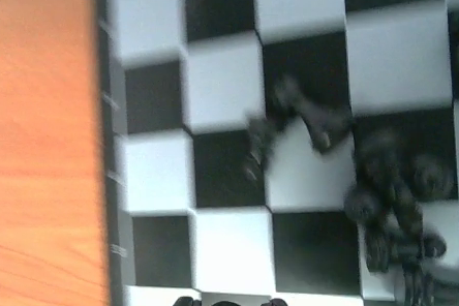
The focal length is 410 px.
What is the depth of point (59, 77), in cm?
20.7
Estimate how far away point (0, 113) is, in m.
0.221
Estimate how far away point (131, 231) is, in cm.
17.4
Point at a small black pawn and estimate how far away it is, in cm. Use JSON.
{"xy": [388, 248], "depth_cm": 12.4}
